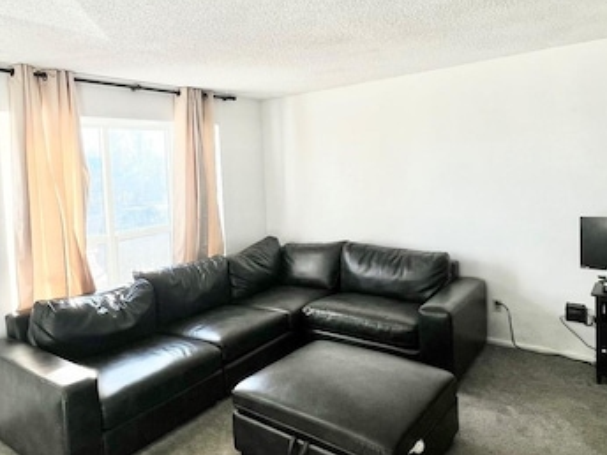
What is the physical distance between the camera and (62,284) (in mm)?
2887

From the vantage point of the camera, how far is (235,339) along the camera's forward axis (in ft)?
10.1

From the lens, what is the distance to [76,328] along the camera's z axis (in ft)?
8.58

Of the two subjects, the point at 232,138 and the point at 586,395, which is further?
the point at 232,138

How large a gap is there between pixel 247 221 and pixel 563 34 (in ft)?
10.1

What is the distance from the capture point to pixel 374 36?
2.69 meters

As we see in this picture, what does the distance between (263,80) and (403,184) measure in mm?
1579

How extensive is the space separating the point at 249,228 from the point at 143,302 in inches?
75.4

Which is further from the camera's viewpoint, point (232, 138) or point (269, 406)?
point (232, 138)

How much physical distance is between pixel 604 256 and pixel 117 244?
353 cm

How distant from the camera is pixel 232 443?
2.59 metres

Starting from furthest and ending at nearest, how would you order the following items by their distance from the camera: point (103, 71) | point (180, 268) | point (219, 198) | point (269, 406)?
1. point (219, 198)
2. point (180, 268)
3. point (103, 71)
4. point (269, 406)

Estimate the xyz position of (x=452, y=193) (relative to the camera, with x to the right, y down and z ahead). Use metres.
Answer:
(1.20, -0.32, 4.02)

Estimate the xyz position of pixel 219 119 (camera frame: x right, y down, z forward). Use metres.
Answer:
(-0.90, -1.13, 4.38)

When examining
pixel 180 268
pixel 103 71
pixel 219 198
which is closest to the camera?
pixel 103 71

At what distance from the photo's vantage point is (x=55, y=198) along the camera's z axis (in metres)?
2.80

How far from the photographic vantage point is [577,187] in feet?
11.8

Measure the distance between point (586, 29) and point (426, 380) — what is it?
7.86 feet

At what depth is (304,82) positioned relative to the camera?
3.91 metres

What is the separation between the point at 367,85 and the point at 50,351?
345 cm

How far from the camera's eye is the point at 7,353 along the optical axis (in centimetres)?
237

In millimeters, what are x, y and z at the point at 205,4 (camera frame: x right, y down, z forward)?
(-459, -1030, 1892)
